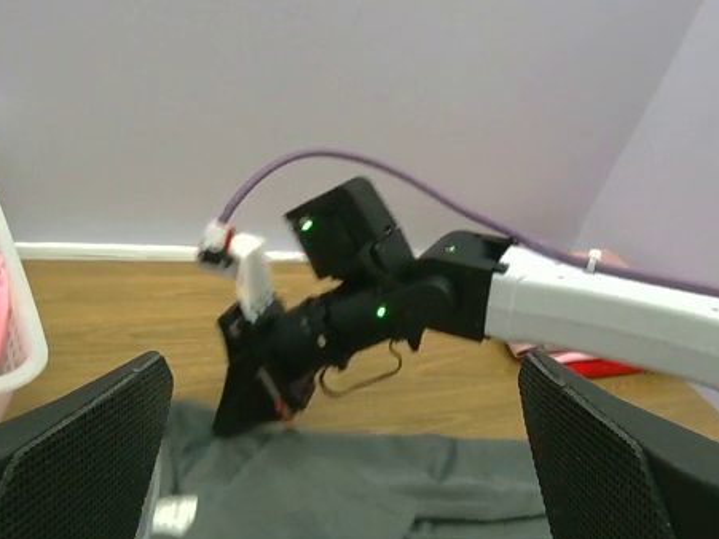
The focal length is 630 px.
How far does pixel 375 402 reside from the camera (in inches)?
26.27

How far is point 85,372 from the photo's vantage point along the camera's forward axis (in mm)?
586

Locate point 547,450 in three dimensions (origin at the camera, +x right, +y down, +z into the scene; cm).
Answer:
(3.9, 3.7, 12.7)

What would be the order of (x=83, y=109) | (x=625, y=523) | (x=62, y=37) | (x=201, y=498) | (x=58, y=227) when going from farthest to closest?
1. (x=58, y=227)
2. (x=83, y=109)
3. (x=62, y=37)
4. (x=201, y=498)
5. (x=625, y=523)

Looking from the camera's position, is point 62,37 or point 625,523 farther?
point 62,37

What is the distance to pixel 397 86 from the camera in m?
0.807

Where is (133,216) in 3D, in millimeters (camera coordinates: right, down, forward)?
(-277, -65, 767)

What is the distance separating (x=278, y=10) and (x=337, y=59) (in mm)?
94

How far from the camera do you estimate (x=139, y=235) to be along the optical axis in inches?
30.89

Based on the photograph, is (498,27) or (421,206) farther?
(421,206)

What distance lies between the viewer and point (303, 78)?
0.750 meters

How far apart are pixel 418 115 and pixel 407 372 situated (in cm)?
34.8

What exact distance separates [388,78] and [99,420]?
29.11 inches

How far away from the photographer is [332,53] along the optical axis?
745 mm

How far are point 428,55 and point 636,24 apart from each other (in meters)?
0.340

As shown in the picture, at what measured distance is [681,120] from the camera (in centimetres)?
95.6

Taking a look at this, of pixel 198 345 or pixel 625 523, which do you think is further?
pixel 198 345

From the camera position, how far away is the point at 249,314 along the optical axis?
1.652 ft

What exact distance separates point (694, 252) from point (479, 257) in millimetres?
658

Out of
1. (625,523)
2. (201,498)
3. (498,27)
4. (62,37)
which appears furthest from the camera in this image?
(498,27)

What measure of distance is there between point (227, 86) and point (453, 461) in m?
0.481

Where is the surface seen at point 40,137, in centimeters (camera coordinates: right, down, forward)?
(-34.0, -14.0, 67.1)

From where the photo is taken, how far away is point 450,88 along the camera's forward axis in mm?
840
